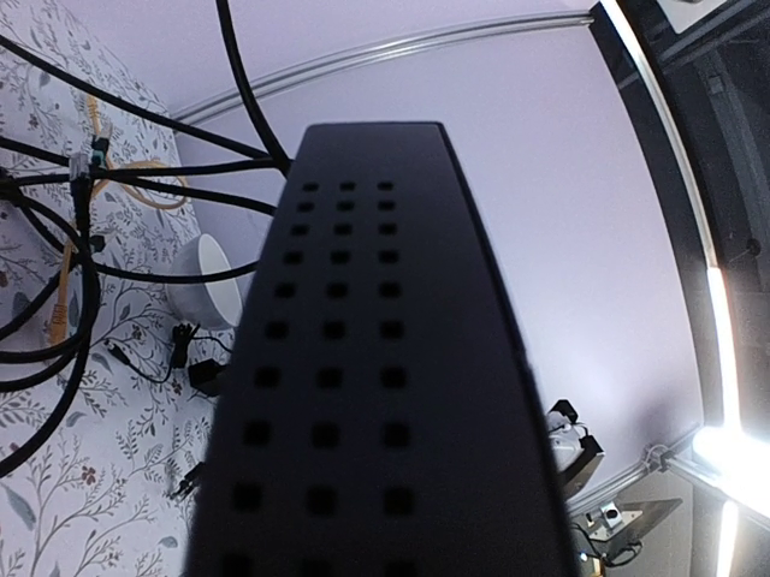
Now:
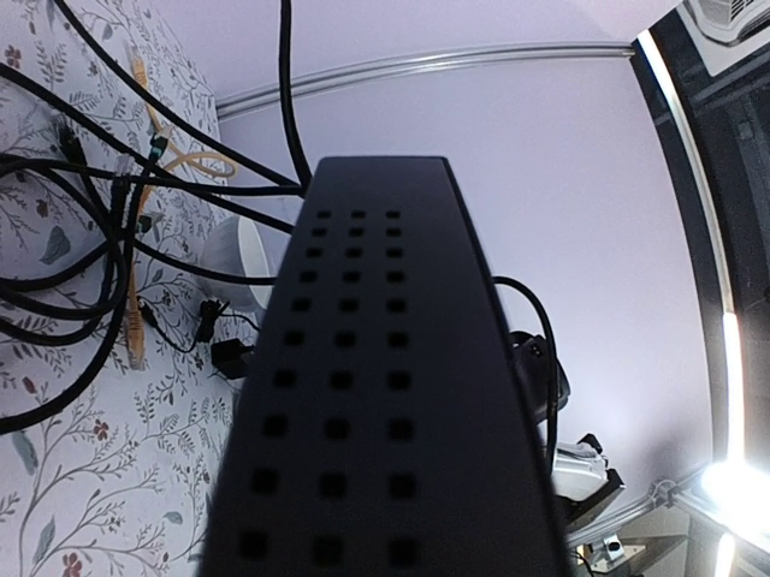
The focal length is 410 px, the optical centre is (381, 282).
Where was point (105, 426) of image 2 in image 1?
[92, 470]
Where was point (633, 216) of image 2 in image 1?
[603, 186]
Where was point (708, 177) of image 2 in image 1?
[680, 132]
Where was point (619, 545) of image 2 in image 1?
[616, 512]
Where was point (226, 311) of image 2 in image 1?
[198, 334]
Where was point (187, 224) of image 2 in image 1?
[150, 252]
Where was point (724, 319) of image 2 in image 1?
[708, 272]
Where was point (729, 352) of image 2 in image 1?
[716, 306]
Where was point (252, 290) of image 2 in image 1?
[219, 311]
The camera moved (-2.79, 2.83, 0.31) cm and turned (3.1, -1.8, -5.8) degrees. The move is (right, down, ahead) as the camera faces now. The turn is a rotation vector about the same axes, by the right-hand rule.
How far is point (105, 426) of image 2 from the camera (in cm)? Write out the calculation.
In image 1: (92, 470)
Lens distortion: too large to triangulate
Estimated depth ≈ 20.3 cm
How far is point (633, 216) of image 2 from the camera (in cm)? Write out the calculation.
In image 1: (603, 186)
Lens distortion: too large to triangulate
Estimated depth ≈ 76.2 cm
